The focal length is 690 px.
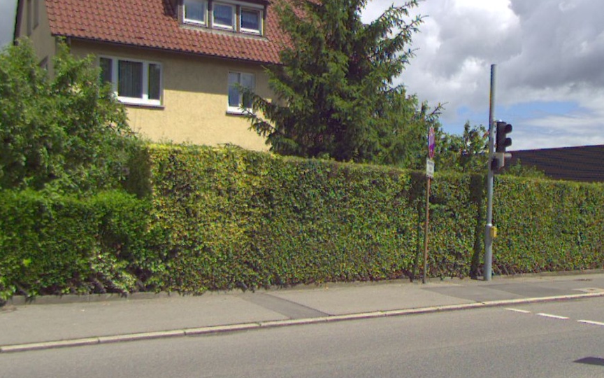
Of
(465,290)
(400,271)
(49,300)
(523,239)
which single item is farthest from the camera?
(523,239)

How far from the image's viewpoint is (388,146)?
1528 centimetres

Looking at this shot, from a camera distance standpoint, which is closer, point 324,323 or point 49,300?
point 324,323

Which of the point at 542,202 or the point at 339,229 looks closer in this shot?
the point at 339,229

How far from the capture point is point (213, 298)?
33.2 ft

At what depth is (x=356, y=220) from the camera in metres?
12.3

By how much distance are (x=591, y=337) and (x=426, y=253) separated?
5591 mm

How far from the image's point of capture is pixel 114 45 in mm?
23111

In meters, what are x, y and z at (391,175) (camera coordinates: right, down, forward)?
(1.68, -0.24, 12.80)

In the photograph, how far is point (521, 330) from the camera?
326 inches

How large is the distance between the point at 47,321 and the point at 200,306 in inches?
79.8

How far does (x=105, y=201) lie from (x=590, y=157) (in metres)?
26.5

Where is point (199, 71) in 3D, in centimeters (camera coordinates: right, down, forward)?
(-355, -396, 2456)

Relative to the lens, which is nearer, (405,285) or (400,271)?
(405,285)

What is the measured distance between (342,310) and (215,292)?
2.14 m

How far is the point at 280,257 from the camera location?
453 inches

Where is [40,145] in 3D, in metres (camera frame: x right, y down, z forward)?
(-3.97, -0.63, 10.78)

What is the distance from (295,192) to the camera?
38.1 ft

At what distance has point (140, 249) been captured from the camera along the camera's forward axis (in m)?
10.5

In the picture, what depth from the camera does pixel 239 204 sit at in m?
11.1

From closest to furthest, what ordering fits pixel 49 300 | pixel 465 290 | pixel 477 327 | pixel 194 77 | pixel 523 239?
pixel 477 327
pixel 49 300
pixel 465 290
pixel 523 239
pixel 194 77

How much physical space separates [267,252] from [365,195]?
2173 millimetres

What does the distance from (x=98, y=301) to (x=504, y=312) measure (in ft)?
18.7
